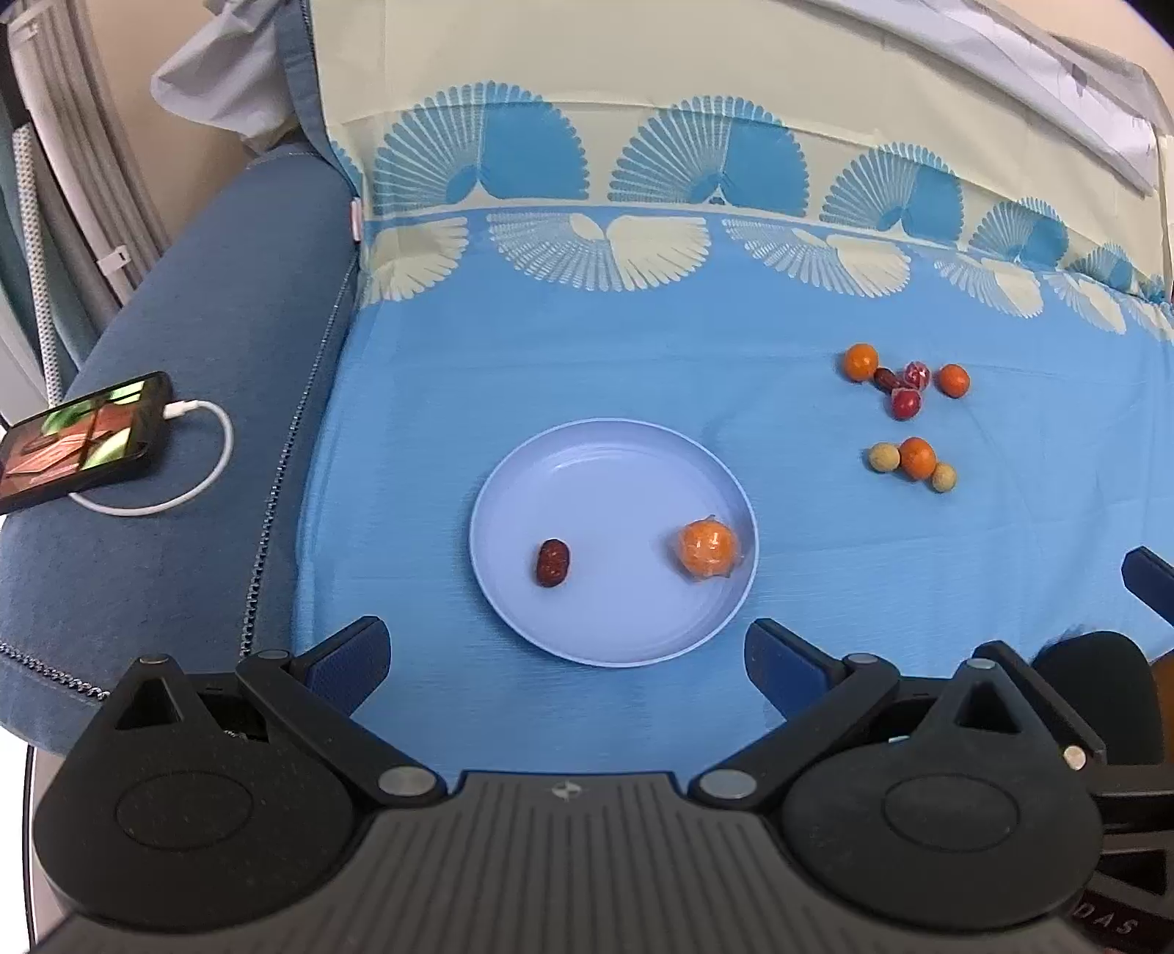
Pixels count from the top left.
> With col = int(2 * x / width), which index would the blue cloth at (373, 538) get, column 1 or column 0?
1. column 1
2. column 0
2
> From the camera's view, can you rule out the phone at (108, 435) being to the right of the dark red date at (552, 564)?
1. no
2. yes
2
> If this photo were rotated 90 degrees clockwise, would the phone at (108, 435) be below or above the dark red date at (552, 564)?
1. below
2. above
2
